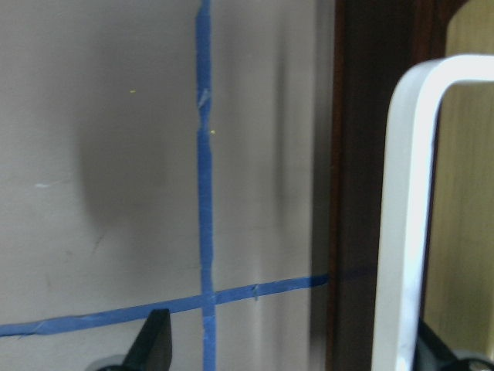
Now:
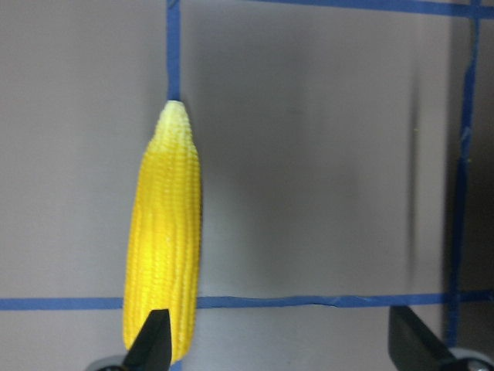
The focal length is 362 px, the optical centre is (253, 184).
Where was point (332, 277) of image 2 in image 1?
[28, 298]
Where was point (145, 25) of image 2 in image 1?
out of view
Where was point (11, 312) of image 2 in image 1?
out of view
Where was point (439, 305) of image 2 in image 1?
[190, 311]
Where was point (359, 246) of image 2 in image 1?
[63, 251]
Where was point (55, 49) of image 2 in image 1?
out of view
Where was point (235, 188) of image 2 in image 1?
out of view
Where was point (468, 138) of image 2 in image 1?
[199, 103]
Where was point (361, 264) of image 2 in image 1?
[71, 275]
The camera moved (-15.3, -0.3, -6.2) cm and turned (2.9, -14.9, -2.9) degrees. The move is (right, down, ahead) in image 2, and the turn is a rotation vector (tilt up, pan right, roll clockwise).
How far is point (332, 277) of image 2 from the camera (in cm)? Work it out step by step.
Same point in image 1: (28, 298)
Lens distortion: small
Without the rotation = (28, 298) rotated by (-2.9, 14.9, 2.9) degrees = (135, 296)
Disparity in x = 135 − 332 = -197 px
Pixels from centre = 135 − 253 = -118 px
Depth = (focal length × move right − pixels from centre × move ahead) ÷ disparity = (362 × (-15.3) − (-118) × (-6.2)) ÷ (-197) = (-5538.6 − 731.6) ÷ (-197) = -6270.2 ÷ (-197) = 31.8 cm
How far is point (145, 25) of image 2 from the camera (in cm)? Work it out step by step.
Same point in image 1: out of view, so can't triangulate
Depth ≈ 26.2 cm
